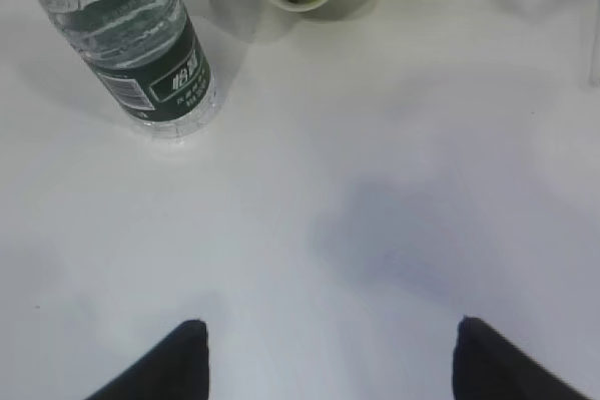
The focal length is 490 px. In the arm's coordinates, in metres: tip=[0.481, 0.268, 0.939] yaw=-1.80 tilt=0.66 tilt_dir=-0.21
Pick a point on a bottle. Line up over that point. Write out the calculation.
Bottle: at (138, 45)
Spot straight below the gripper: (329, 365)
Gap right in the picture ≈ -0.089 m
Gap up in the picture ≈ 0.140 m
Picture right, in the arm's axes = (cos(yaw), sin(yaw)) = (cos(-1.80), sin(-1.80)) = (-0.227, -0.974)
Picture up, in the arm's axes = (-sin(yaw), cos(yaw)) = (0.974, -0.227)
Move = gap right * picture right + gap up * picture up = -0.089 * (-0.227, -0.974) + 0.140 * (0.974, -0.227) = (0.157, 0.055) m
Target = tip + move = (0.481, 0.268) + (0.157, 0.055) = (0.638, 0.323) m
Length of the move = sqrt(0.157^2 + 0.055^2) = 0.166 m
Lined up to begin with (within 0.02 m)? 0.166 >= 0.02, so no
